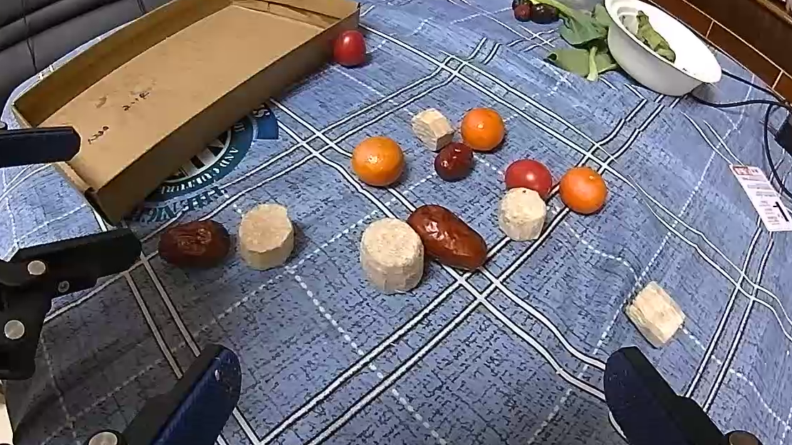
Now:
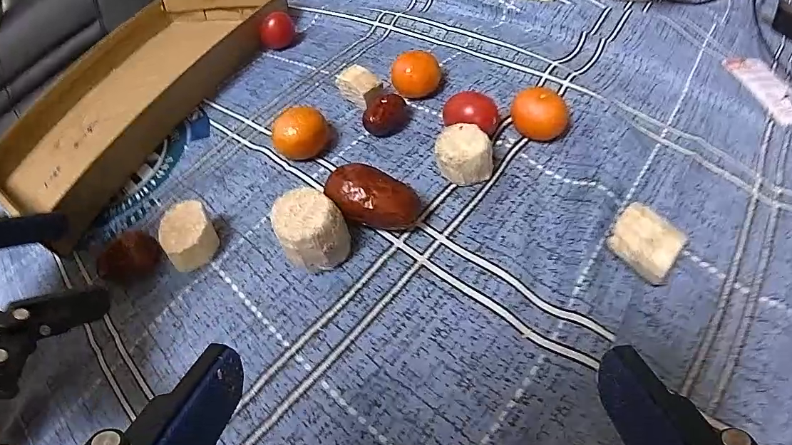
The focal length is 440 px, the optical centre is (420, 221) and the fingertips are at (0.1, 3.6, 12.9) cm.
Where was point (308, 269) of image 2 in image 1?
[383, 290]
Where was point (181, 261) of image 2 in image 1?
[258, 260]
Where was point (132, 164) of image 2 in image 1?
[193, 147]
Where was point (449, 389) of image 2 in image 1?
[498, 407]
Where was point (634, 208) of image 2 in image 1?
[652, 287]
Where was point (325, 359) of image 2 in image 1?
[396, 370]
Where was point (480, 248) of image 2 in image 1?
[529, 296]
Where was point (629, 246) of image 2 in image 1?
[643, 315]
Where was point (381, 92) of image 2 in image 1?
[452, 139]
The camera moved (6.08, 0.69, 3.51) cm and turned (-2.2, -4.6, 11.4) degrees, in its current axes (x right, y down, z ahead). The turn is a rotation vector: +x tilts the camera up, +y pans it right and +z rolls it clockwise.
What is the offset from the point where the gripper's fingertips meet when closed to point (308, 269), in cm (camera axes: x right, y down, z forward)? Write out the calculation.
Match in image 1: (383, 290)
Lens distortion: small
With the camera's turn undone = (383, 290) rotated by (2.2, 4.6, -11.4) degrees = (431, 275)
Parallax in x = 431 - 308 = 123 px
Pixels from centre = 431 - 420 = 11 px
Depth = (focal length * move right - pixels from centre * move ahead) / parallax = (440 * 6.08 - 11 * 3.51) / 123 = (2675.2 - 38.61) / 123 = 2636.59 / 123 = 21.4 cm
Right of the camera = (x - centre x) * depth / focal length = (308 - 420) * 21.4 / 440 = -5.4 cm
Down from the camera = (y - centre y) * depth / focal length = (269 - 221) * 21.4 / 440 = 2.3 cm
Offset = (right, down, depth) - fingertips = (-5.4, 2.3, 21.4) - (0.1, 3.6, 12.9) = (-5.5, -1.3, 8.5) cm
Is that point where the fingertips would close? no
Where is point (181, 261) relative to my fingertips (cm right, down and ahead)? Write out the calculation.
Match in image 1: (258, 260)
Lens distortion: too large to triangulate
Estimated depth: about 20.5 cm
Right of the camera: about -12.5 cm
Down from the camera: about 2.1 cm
Offset = (right, down, depth) - fingertips = (-12.5, 2.1, 20.5) - (0.1, 3.6, 12.9) = (-12.6, -1.5, 7.6) cm
Is that point where the fingertips would close? no
